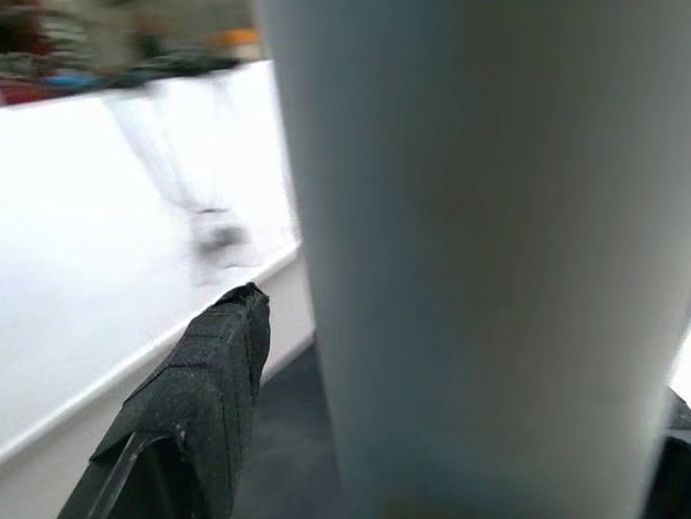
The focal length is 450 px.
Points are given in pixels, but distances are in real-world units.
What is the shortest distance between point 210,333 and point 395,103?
0.056m

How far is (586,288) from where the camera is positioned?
0.052m

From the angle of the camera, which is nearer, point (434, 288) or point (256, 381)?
point (434, 288)

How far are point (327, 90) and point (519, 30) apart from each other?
0.021 metres

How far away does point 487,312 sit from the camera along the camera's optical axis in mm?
54

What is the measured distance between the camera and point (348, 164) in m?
0.053

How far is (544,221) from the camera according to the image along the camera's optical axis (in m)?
0.050

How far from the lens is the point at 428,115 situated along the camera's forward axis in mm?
48

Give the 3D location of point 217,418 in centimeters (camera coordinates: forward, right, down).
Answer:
(6.9, -2.0, 2.5)

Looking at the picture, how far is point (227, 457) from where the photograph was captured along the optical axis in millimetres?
70

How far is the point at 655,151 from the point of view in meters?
0.049

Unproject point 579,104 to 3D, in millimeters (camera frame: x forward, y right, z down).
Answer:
(46, 25, -16)

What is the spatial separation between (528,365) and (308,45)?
47 millimetres

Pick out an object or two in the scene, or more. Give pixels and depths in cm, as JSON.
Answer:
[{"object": "leg", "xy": [488, 248], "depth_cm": 5.1}]

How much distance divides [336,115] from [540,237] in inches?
1.08

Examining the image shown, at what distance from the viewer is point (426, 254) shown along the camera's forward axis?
5.3cm

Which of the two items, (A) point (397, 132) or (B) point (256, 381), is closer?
(A) point (397, 132)
